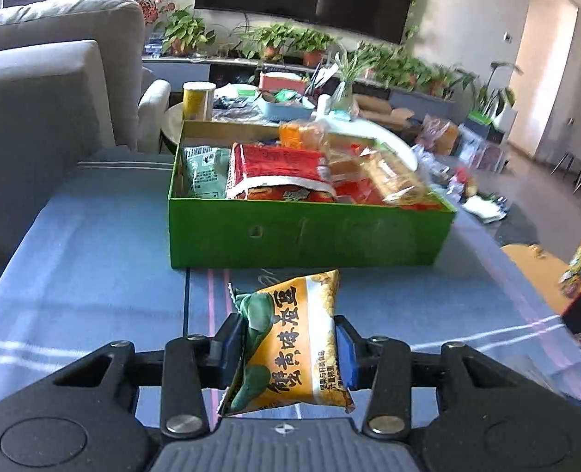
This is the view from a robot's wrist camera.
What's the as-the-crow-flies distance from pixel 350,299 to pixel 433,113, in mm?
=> roughly 2633 millimeters
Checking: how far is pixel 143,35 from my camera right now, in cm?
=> roughly 44.1 centimeters
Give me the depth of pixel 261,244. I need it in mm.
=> roughly 284 millimeters
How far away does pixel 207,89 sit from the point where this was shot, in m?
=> roughly 0.793 meters
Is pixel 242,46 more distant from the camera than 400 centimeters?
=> no
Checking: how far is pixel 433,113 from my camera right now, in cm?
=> roughly 245.5 centimeters
